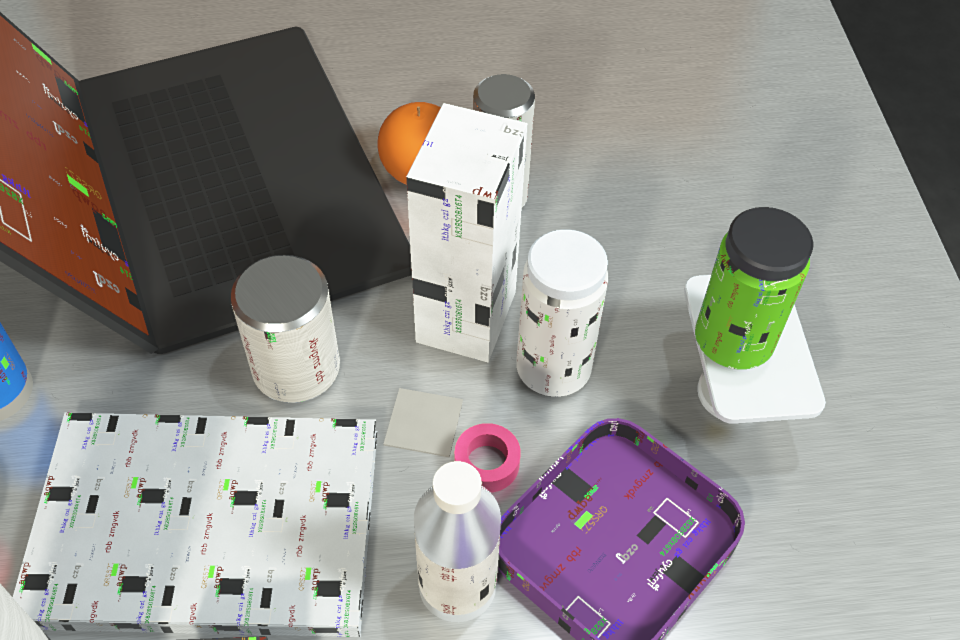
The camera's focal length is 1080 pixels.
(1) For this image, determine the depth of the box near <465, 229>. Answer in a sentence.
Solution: The depth of the box near <465, 229> is 30.9 inches.
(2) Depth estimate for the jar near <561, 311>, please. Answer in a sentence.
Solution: The distance between the lens and the jar near <561, 311> is 31.3 inches.
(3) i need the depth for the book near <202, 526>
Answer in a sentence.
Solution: The book near <202, 526> appears at a camera distance of 31.7 inches.
